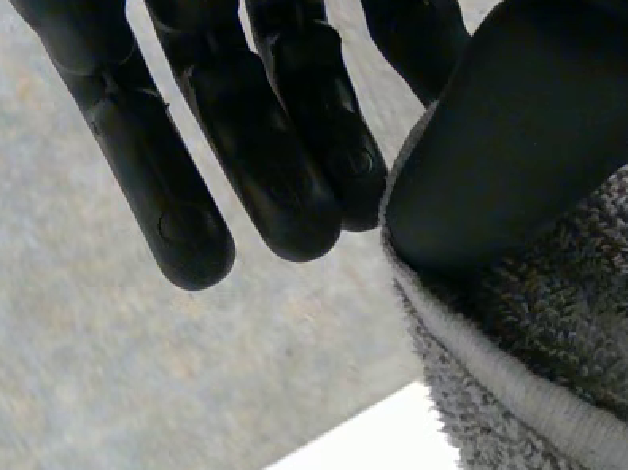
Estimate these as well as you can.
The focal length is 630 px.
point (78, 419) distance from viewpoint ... 636 millimeters.
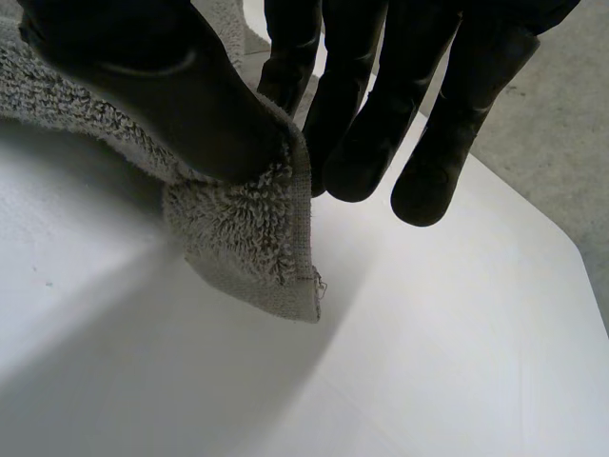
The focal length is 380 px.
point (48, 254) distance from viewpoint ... 144 millimeters.
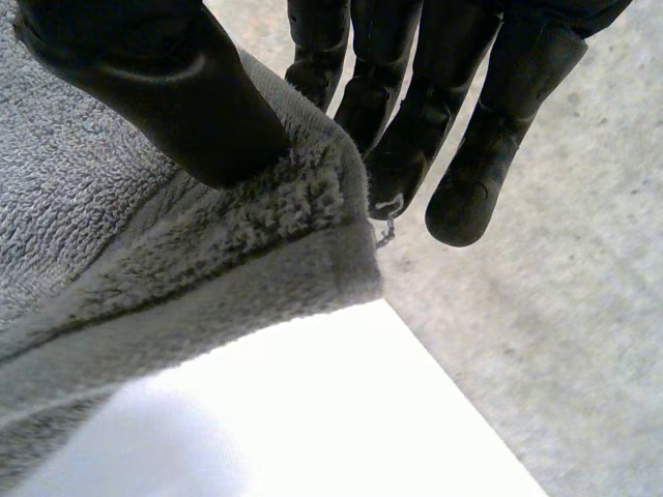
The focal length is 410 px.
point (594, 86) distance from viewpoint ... 512 millimeters.
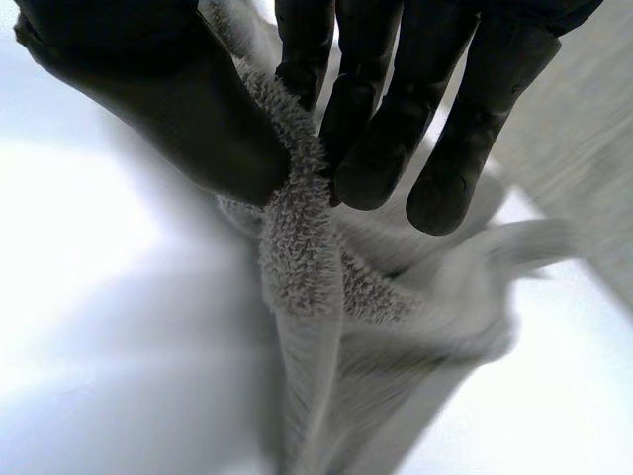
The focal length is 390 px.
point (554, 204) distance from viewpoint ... 582 millimeters.
